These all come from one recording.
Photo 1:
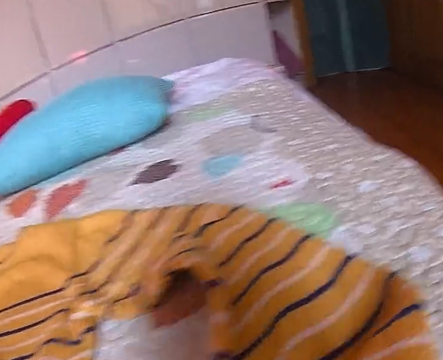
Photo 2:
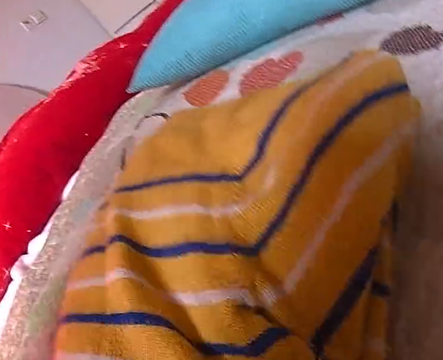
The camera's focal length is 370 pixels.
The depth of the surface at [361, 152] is 15 centimeters.
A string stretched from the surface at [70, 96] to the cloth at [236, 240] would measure 77 centimeters.
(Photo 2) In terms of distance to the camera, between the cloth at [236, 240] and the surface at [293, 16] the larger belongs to the surface at [293, 16].
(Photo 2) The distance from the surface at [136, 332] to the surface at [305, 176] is 9 centimeters.
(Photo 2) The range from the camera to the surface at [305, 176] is 15 centimeters.
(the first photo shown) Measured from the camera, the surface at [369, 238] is 26 centimeters away.
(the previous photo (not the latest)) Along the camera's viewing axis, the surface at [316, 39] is 293 centimeters out.
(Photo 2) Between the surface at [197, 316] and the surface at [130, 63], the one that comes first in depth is the surface at [197, 316].
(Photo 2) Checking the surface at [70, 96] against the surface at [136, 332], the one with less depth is the surface at [136, 332].
